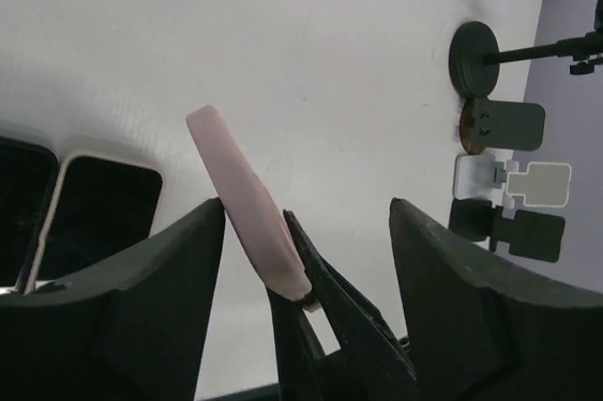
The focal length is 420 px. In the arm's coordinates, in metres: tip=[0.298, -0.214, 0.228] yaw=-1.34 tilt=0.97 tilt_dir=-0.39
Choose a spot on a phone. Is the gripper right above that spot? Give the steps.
Phone: at (105, 209)
Where the gripper would land: (118, 149)
Error right in the image ≈ -0.015 m
Error up in the image ≈ -0.042 m
Image right, in the arm's axes = (cos(yaw), sin(yaw)) = (cos(-1.34), sin(-1.34)) = (0.229, -0.973)
Image up, in the arm's axes = (-sin(yaw), cos(yaw)) = (0.973, 0.229)
Move = error right × image right + error up × image up = -0.015 × (0.229, -0.973) + (-0.042) × (0.973, 0.229) = (-0.044, 0.005) m
Goal = tip + move = (0.298, -0.214) + (-0.044, 0.005) = (0.254, -0.209) m
Length of the move = √((-0.044)² + 0.005²) = 0.044 m
Lined up (within 0.02 m)? 0.044 ≥ 0.02, so no
